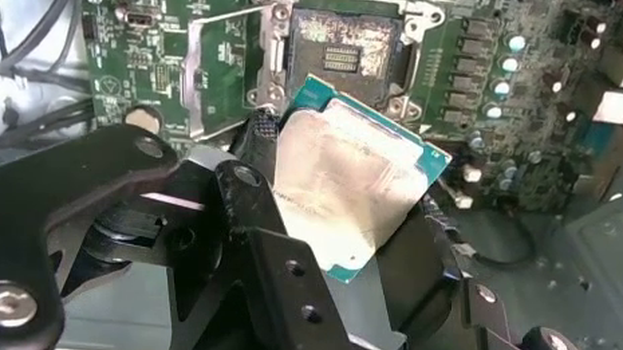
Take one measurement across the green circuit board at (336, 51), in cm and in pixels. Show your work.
Real size: about 28.3 cm
Edge pixels: (89, 51), (599, 51)
Apparent size = 599 - 89 = 510 px
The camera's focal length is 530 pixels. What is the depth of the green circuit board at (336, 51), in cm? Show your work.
Depth = focal length * real size / apparent size = 530 * 28.3 / 510 = 29.4 cm
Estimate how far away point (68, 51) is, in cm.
31.1
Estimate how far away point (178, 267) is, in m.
0.11
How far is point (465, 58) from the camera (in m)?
0.29
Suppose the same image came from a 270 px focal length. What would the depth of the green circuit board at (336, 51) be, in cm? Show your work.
Depth = focal length * real size / apparent size = 270 * 28.3 / 510 = 15.0 cm
